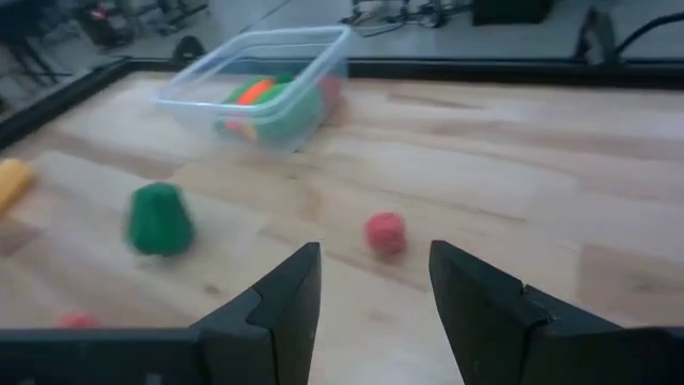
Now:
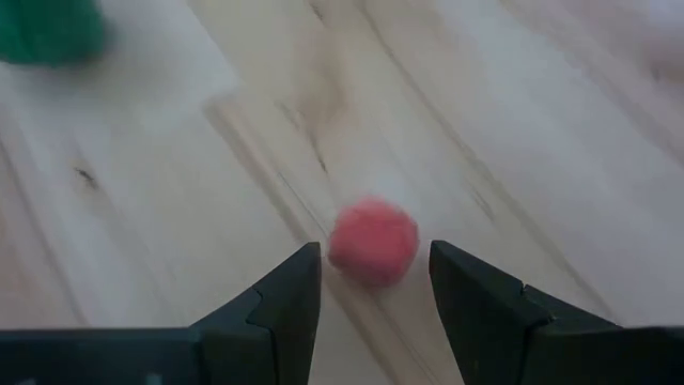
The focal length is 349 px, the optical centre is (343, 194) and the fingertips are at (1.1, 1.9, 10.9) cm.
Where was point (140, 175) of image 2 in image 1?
[241, 274]
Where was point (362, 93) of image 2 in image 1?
[328, 191]
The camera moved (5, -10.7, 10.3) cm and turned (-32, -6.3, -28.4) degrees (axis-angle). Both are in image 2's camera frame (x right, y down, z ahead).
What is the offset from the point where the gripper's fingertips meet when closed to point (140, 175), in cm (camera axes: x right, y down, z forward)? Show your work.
In image 1: (241, 274)
Lens distortion: small
Corrected for the turn = (241, 274) rotated by (32, 6.3, 28.4) degrees = (299, 29)
Parallax in x = 299 - 140 = 159 px
Pixels from centre = 299 - 343 = -44 px
Depth = (focal length * move right - pixels from centre * move ahead) / parallax = (349 * 5 - (-44) * 10.3) / 159 = (1745 - (-453.2)) / 159 = 2198.2 / 159 = 13.8 cm
Right of the camera = (x - centre x) * depth / focal length = (140 - 343) * 13.8 / 349 = -8.0 cm
Down from the camera = (y - centre y) * depth / focal length = (175 - 194) * 13.8 / 349 = -0.8 cm
From the fingertips = (right, down, depth) - fingertips = (-8.0, -0.8, 13.8) - (1.1, 1.9, 10.9) = (-9.1, -2.7, 2.9) cm
Between the fingers? no
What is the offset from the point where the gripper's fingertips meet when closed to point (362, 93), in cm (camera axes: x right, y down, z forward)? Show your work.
In image 1: (328, 191)
Lens distortion: small
Corrected for the turn = (328, 191) rotated by (32, 6.3, 28.4) degrees = (425, -17)
Parallax in y = -17 - 93 = -110 px
Pixels from centre = -17 - 194 = -211 px
Depth = (focal length * move down - pixels from centre * move ahead) / parallax = (349 * (-10.7) - (-211) * 10.3) / (-110) = (-3734.3 - (-2173.3)) / (-110) = -1561 / (-110) = 14.2 cm
Right of the camera = (x - centre x) * depth / focal length = (362 - 343) * 14.2 / 349 = 0.8 cm
Down from the camera = (y - centre y) * depth / focal length = (93 - 194) * 14.2 / 349 = -4.1 cm
From the fingertips = (right, down, depth) - fingertips = (0.8, -4.1, 14.2) - (1.1, 1.9, 10.9) = (-0.3, -6.0, 3.3) cm
Between the fingers? no
